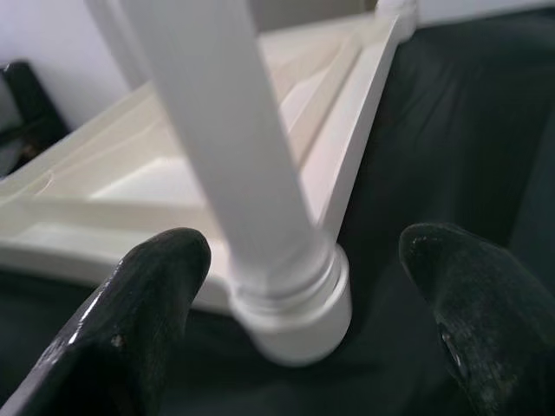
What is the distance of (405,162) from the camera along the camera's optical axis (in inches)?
9.52

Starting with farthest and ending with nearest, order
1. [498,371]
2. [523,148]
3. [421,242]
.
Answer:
[523,148] → [421,242] → [498,371]

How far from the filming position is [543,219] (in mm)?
175

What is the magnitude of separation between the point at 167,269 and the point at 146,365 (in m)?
0.02

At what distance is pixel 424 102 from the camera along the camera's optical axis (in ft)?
1.00

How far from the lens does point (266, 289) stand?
0.428 ft

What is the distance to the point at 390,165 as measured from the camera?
24.3 cm

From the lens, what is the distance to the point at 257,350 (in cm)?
15.0

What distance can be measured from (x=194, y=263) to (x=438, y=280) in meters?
0.06

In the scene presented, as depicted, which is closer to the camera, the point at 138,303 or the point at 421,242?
the point at 138,303

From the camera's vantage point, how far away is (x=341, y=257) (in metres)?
0.14

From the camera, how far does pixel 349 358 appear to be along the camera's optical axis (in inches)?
5.48

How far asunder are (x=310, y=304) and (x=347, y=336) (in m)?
0.03

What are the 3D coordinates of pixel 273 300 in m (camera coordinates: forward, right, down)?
(0.129, -0.001, 0.036)

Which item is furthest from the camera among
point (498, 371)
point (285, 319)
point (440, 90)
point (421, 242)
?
point (440, 90)

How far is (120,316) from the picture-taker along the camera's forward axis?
60mm

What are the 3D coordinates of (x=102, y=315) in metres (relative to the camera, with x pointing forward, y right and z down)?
(0.059, -0.030, 0.019)

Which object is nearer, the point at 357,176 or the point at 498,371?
the point at 498,371

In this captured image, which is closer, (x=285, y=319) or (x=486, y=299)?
(x=486, y=299)

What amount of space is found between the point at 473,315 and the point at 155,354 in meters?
0.06

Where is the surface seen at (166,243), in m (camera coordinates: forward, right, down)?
(0.082, -0.026, 0.009)

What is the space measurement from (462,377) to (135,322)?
65 mm
